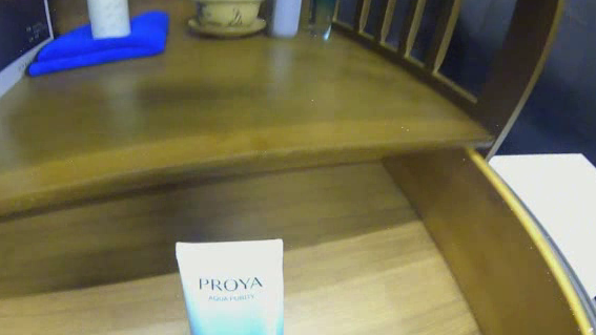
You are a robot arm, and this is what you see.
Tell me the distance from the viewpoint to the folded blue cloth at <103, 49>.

0.278 m

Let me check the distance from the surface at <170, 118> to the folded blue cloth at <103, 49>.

0.159 m

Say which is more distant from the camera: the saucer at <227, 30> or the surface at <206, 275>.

the saucer at <227, 30>

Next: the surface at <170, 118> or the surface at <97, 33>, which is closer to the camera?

the surface at <170, 118>

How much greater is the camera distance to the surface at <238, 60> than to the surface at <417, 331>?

0.059 m

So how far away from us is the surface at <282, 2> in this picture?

0.345 m

